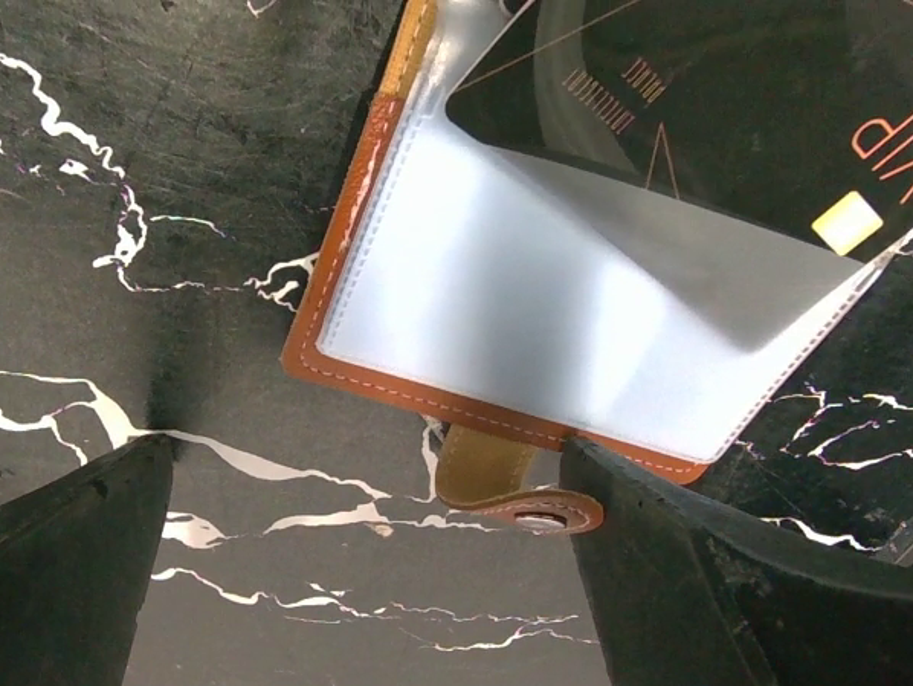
Prompt: Lateral shift needed to align the end effector with the snap-tab strap? Answer in centimetres. Round it. Reply in plain English.
Response: To be in line with the snap-tab strap, the fingertips should slide 3 cm right.

Prompt: The distance from the gripper fingertips to the black credit card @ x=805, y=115 is what? Answer in centimetres. Round it. Reply in plain English.
Response: The distance separating the black credit card from the fingertips is 10 cm.

